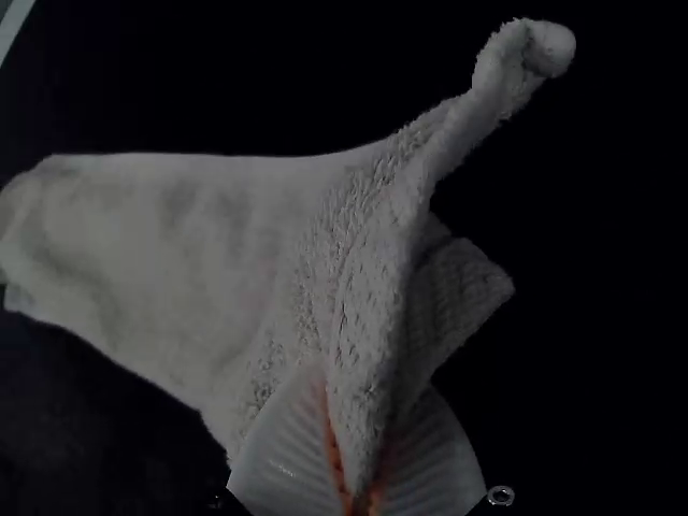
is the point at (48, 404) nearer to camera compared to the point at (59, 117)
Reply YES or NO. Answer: YES
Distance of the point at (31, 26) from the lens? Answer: I'd estimate 54.5 centimeters.
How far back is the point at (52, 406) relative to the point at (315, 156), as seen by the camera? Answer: Depth difference is 8.1 centimeters.
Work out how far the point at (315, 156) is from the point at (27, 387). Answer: roughly 27.8 centimeters
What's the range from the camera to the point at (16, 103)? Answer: The depth is 48.7 centimeters.
